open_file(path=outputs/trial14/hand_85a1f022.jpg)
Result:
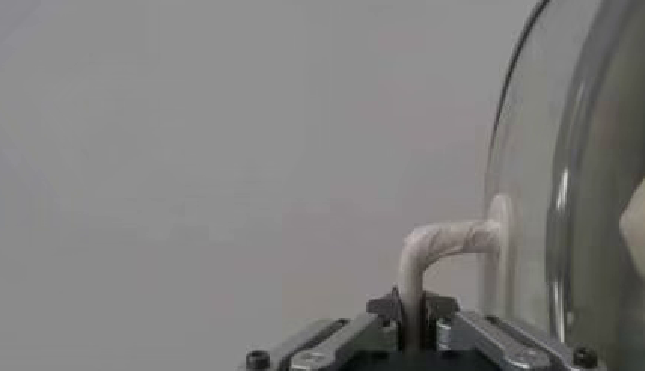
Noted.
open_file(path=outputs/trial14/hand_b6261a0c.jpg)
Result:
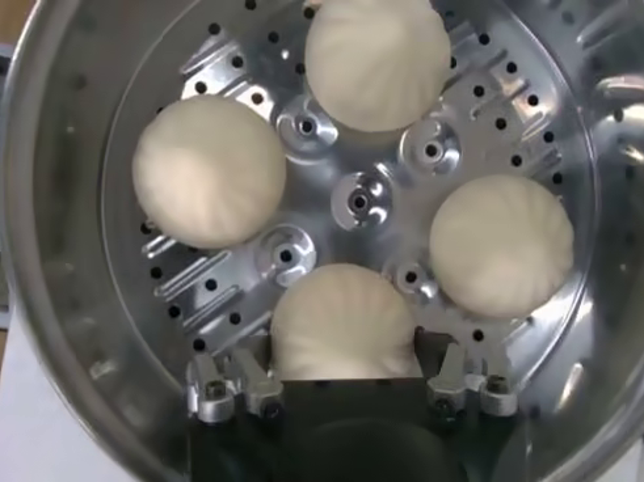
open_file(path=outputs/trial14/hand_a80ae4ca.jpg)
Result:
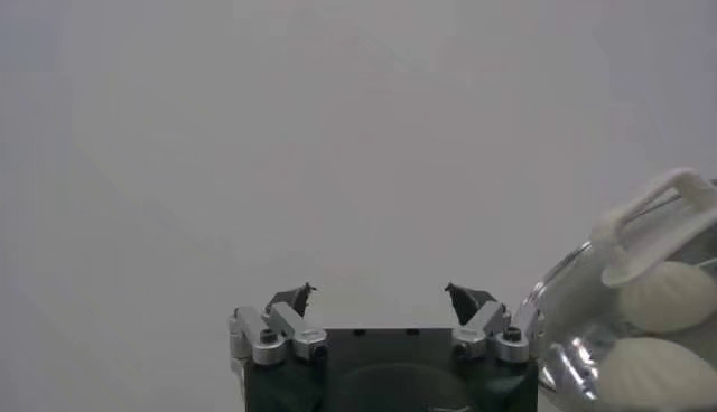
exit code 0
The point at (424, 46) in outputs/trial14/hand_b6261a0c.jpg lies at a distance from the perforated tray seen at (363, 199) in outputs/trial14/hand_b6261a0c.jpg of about 3.4 in.
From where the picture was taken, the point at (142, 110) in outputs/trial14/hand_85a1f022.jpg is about 18.8 in away.
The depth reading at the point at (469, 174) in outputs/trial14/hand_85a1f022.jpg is 18.3 in.
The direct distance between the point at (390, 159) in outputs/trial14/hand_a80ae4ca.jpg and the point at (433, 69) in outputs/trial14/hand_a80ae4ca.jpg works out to 5.9 in.
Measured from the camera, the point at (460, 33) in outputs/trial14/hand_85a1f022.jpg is 18.0 in away.
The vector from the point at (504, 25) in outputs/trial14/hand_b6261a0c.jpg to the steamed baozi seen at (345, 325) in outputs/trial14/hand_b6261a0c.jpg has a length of 7.6 in.
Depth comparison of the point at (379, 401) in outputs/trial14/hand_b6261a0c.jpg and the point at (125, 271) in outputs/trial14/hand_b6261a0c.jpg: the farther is the point at (125, 271) in outputs/trial14/hand_b6261a0c.jpg.
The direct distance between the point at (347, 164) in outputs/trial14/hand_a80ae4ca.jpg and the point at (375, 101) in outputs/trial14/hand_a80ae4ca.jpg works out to 4.1 in.
